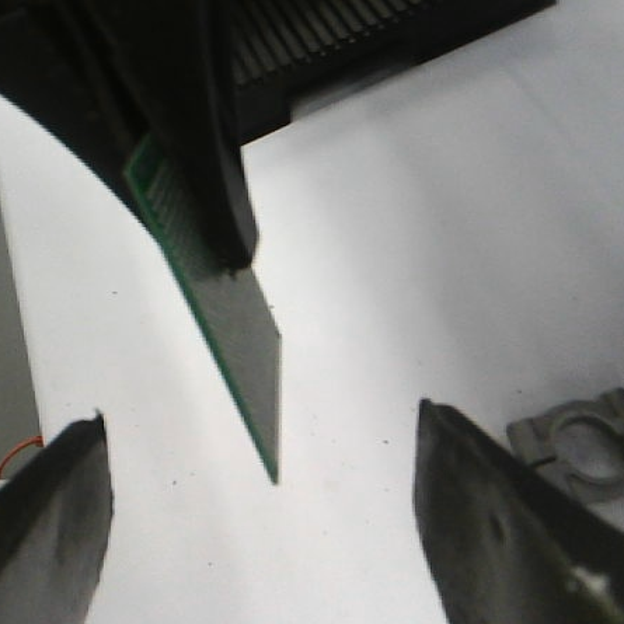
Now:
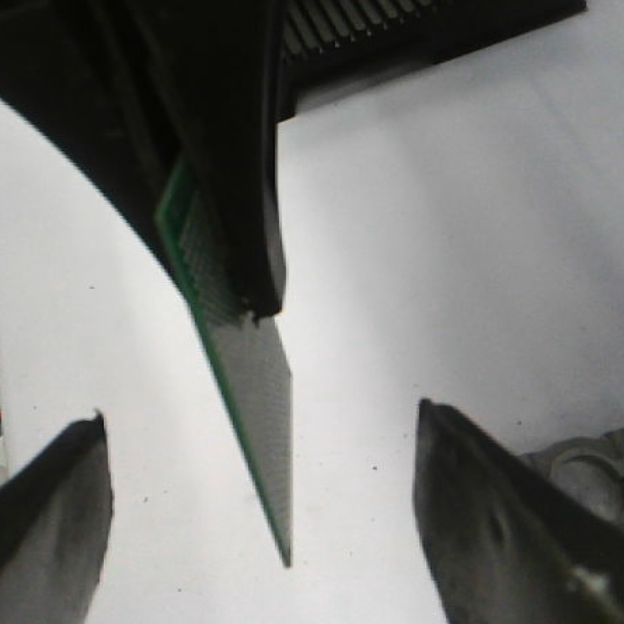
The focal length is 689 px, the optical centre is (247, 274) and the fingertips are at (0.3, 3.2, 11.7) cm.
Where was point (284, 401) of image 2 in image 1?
[271, 357]
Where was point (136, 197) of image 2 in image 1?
[110, 161]
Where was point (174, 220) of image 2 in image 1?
[141, 177]
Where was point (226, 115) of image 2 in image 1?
[180, 89]
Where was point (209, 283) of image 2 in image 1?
[183, 238]
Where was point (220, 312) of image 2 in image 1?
[197, 266]
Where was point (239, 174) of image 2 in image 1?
[198, 139]
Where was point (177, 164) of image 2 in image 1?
[145, 137]
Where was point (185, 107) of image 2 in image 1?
[146, 84]
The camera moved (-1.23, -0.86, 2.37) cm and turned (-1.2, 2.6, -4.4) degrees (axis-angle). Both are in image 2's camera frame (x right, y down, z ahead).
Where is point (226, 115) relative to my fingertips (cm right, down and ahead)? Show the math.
In image 1: (180, 89)
Lens distortion: small
Without the rotation = (180, 89) rotated by (1.2, -2.6, 4.4) degrees = (163, 67)
Shift in x = 163 - 226 = -63 px
Pixels from centre = 163 - 247 = -84 px
Depth = (focal length * move right - pixels from centre * move ahead) / shift = (689 * (-1.23) - (-84) * 2.37) / (-63) = (-847.47 - (-199.08)) / (-63) = -648.39 / (-63) = 10.3 cm
Right of the camera = (x - centre x) * depth / focal length = (226 - 247) * 10.3 / 689 = -0.3 cm
Down from the camera = (y - centre y) * depth / focal length = (115 - 274) * 10.3 / 689 = -2.4 cm
Offset = (right, down, depth) - fingertips = (-0.3, -2.4, 10.3) - (0.3, 3.2, 11.7) = (-0.6, -5.6, -1.4) cm
If I closed now, would that point be between the fingertips? no
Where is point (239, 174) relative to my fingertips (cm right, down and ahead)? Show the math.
In image 1: (198, 139)
Lens distortion: small
Without the rotation = (198, 139) rotated by (1.2, -2.6, 4.4) degrees = (177, 119)
Shift in x = 177 - 239 = -62 px
Pixels from centre = 177 - 247 = -70 px
Depth = (focal length * move right - pixels from centre * move ahead) / shift = (689 * (-1.23) - (-70) * 2.37) / (-62) = (-847.47 - (-165.9)) / (-62) = -681.57 / (-62) = 11.0 cm
Right of the camera = (x - centre x) * depth / focal length = (239 - 247) * 11.0 / 689 = -0.1 cm
Down from the camera = (y - centre y) * depth / focal length = (174 - 274) * 11.0 / 689 = -1.6 cm
Offset = (right, down, depth) - fingertips = (-0.1, -1.6, 11.0) - (0.3, 3.2, 11.7) = (-0.4, -4.8, -0.7) cm
If I closed now, would that point be between the fingertips? no
